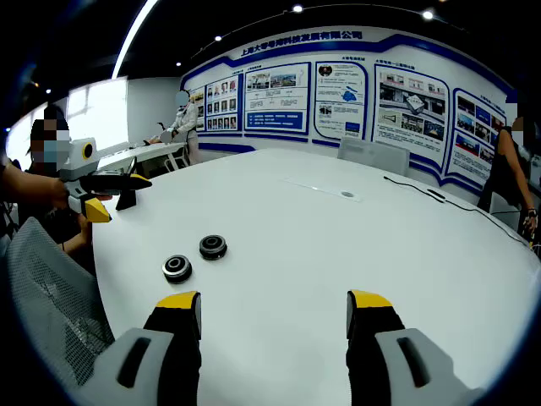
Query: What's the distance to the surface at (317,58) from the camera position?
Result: about 5.3 ft
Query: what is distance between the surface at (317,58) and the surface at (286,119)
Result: about 3.3 ft
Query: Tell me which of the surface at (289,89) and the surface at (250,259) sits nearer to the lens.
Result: the surface at (250,259)
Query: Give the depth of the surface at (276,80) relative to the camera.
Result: about 6.7 ft
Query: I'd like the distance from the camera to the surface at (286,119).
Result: about 7.4 ft
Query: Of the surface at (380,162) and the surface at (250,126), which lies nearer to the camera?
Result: the surface at (380,162)
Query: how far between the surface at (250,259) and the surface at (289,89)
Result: about 8.1 ft
